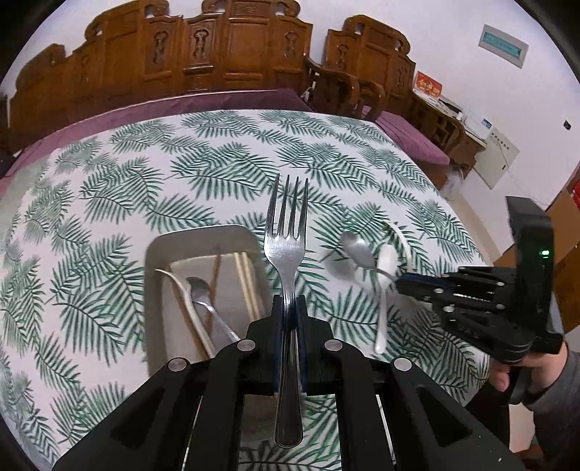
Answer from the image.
[INFO] true distance the surface at (231, 86) to the metal fork seen at (285, 250): 120 centimeters
[INFO] the surface at (422, 146) rearward offset from the grey tray seen at (156, 254): 70 centimeters
[INFO] distance between the grey tray seen at (156, 254) and the leaf-print tablecloth seen at (152, 174): 21 centimeters
[INFO] farther from lens, the metal fork seen at (285, 250) or the leaf-print tablecloth seen at (152, 174): the leaf-print tablecloth
[INFO] closest between the surface at (455, 106) and the surface at (339, 203): the surface at (339, 203)
[INFO] the surface at (231, 86)/the surface at (323, 140) closer to camera: the surface at (323, 140)
